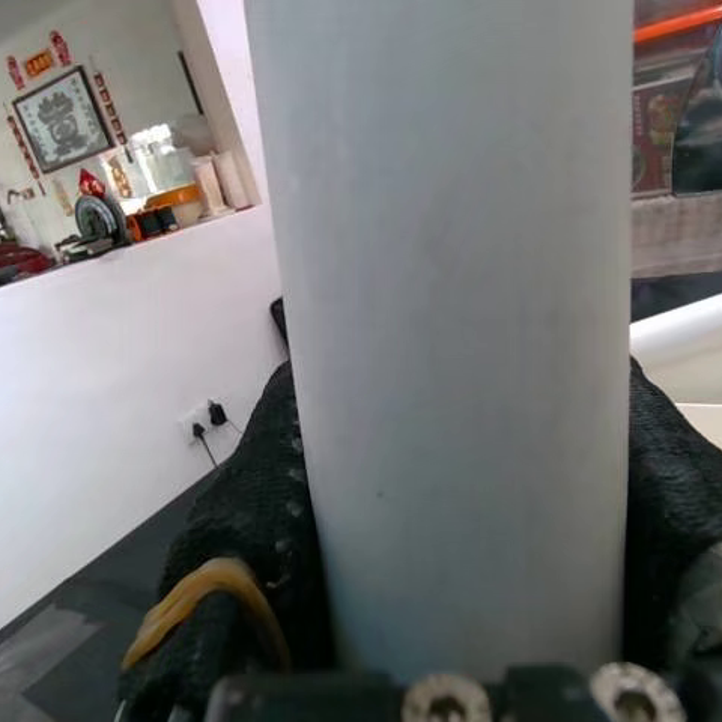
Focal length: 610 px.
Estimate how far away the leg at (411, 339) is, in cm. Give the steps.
Physical size ≈ 3.3 cm
Edge pixels: (292, 339), (627, 339)
Size in pixels = 627 − 292 = 335 px
Depth = focal length × physical size / size in pixels = 610 × 3.3 / 335 = 6.0 cm
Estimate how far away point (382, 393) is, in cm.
5.4
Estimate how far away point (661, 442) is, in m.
0.065
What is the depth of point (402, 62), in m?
0.059
